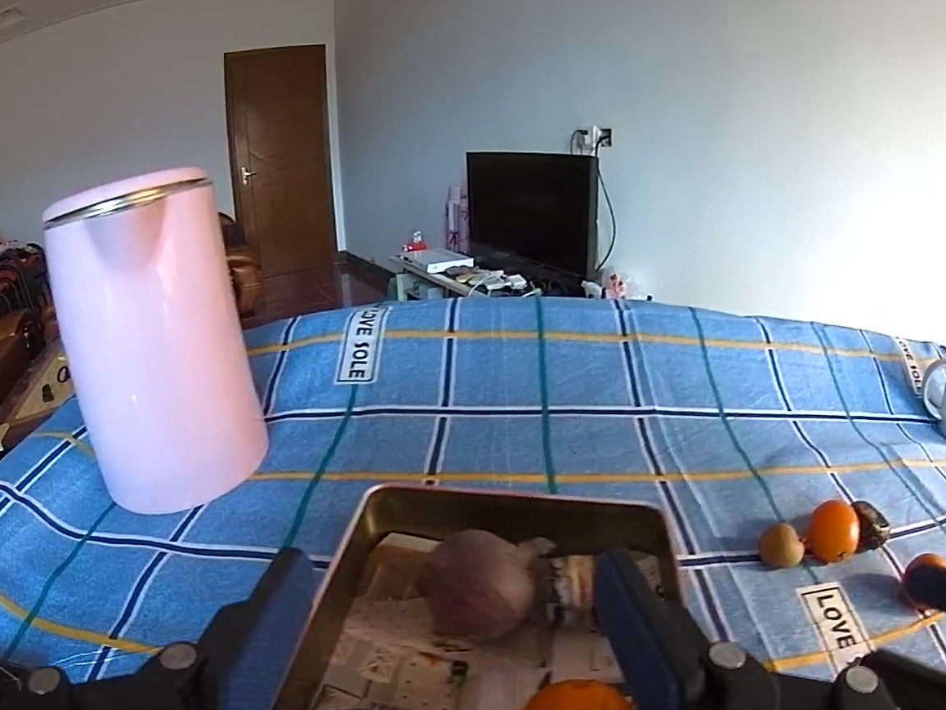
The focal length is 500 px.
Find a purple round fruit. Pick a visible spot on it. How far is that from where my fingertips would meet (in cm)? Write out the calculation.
Where the fingertips would meet: pixel (450, 557), depth ≈ 13.1 cm
Purple round fruit: pixel (479, 584), depth ≈ 20.3 cm
Forward = object depth - fingertip depth = 20.3 - 13.1 = 7.2 cm
Right of the fingertips ≈ 1.2 cm
Down from the fingertips ≈ 3.1 cm
Total distance = √(forward² + right² + down²) = √(7.2² + 1.2² + 3.1²) = 7.9 cm
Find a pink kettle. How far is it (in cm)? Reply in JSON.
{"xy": [155, 342], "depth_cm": 25.6}
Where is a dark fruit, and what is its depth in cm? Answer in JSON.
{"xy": [872, 524], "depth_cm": 22.7}
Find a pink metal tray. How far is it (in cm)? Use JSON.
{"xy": [514, 502], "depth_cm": 24.1}
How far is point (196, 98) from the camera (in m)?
2.965
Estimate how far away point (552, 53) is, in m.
1.548
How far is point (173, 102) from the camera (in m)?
2.876
